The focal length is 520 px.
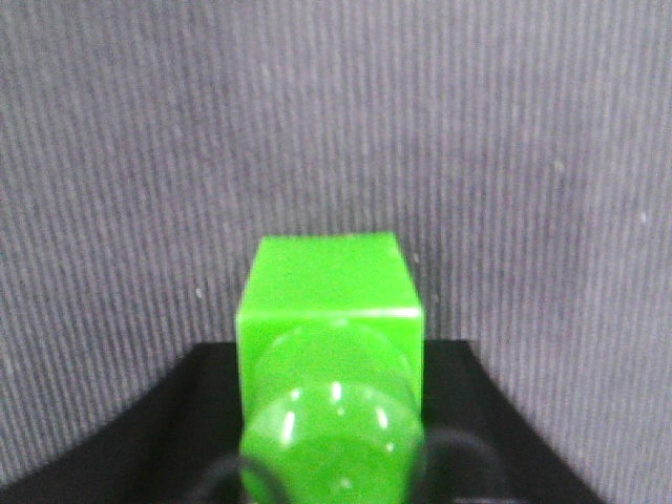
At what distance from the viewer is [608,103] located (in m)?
0.111

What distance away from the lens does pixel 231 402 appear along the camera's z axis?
0.087 meters

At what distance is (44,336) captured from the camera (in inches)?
5.29

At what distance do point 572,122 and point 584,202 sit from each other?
0.73 inches

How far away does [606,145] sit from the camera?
11.4 centimetres

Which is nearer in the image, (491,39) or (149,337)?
(491,39)

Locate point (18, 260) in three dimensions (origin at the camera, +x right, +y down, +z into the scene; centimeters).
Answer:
(-7.4, 0.8, 12.8)

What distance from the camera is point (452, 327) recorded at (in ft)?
0.422

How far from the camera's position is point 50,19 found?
0.109 meters

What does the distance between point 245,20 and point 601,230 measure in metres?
0.091

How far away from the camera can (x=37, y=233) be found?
0.411 feet

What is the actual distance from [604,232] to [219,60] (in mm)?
94

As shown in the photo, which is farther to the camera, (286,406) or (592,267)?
(592,267)

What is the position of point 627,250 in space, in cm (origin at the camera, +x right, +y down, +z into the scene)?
(7.1, 0.5, 12.1)

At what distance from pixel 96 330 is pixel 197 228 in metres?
0.040

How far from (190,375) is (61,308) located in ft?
0.189

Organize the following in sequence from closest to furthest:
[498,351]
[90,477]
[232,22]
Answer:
[90,477]
[232,22]
[498,351]

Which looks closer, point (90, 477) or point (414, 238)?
point (90, 477)

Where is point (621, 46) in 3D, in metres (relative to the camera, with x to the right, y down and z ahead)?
(0.061, -0.038, 0.107)

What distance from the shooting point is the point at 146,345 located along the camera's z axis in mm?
133

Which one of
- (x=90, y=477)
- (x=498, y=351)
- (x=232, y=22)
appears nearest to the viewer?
(x=90, y=477)

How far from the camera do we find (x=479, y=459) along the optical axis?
71 millimetres

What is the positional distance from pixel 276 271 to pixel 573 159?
0.231ft
